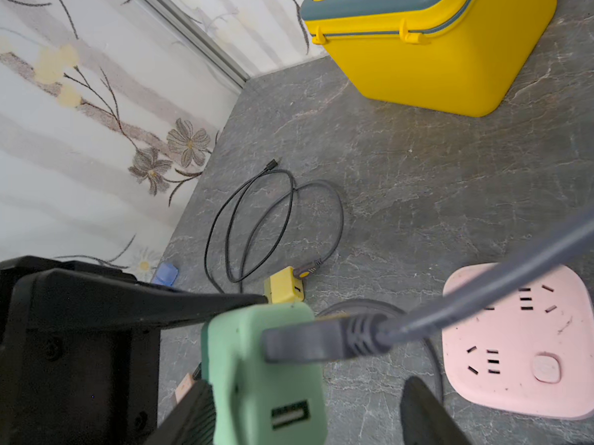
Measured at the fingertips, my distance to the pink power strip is 210 mm.
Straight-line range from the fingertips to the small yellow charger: 322 mm.
